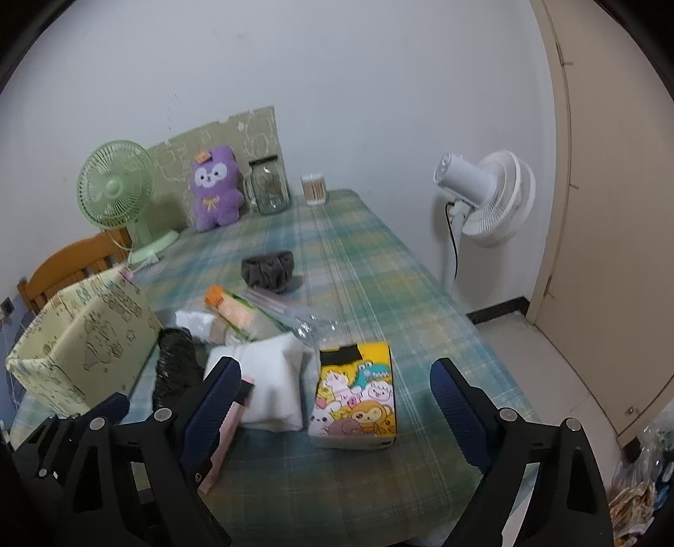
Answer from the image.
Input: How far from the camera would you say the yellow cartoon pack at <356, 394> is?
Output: 15.2 cm
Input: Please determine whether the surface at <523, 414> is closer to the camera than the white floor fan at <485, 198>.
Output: yes
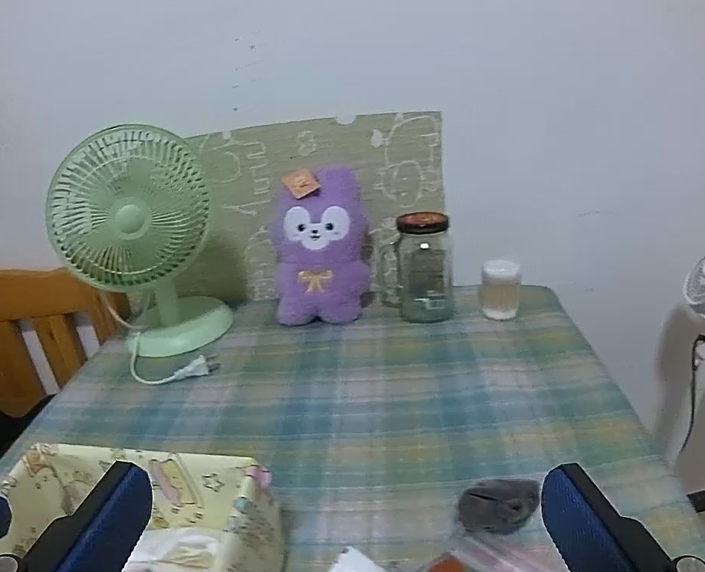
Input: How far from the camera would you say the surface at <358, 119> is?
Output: 66.6 cm
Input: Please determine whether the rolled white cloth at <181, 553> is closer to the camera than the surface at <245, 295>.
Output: yes
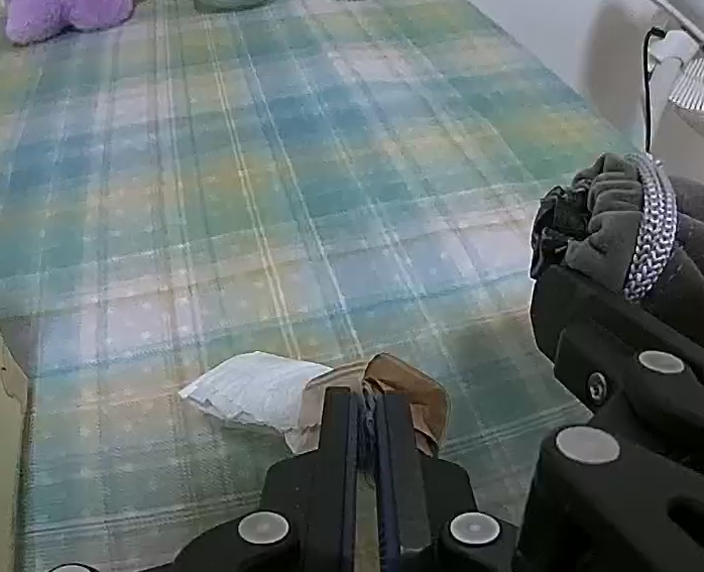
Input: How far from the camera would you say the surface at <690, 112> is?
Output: 62.4 cm
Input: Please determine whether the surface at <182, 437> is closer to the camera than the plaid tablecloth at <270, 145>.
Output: yes
